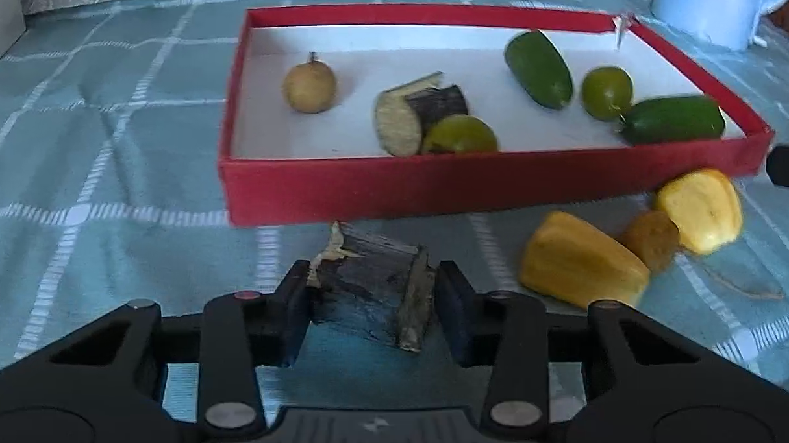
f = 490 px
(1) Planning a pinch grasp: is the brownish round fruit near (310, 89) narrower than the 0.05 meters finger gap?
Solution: yes
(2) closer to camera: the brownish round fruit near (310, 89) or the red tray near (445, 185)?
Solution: The red tray is closest.
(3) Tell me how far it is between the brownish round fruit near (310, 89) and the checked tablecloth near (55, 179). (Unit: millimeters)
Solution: Close to 143 millimeters.
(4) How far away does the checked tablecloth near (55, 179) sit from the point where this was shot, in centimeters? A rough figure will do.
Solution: It's roughly 21 centimeters from the lens.
